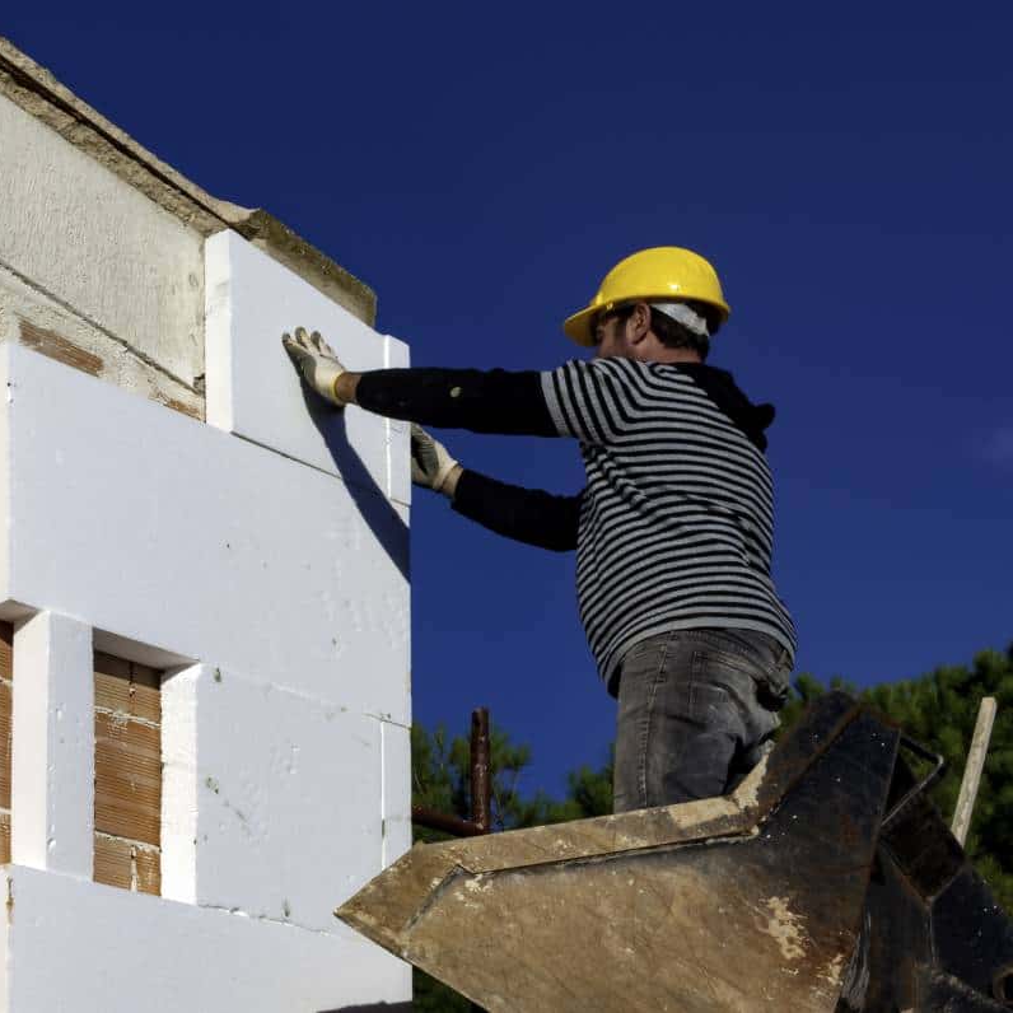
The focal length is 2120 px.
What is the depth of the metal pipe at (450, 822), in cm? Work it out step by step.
Opposite edges: (411, 813), (488, 832)
Actual size ≈ 25.8 cm
Size in pixels = √((488 − 411)² + (832 − 813)²) = 79 px
Depth = focal length × actual size ÷ size in pixels = 2120 × 25.8 ÷ 79 = 692.4 cm
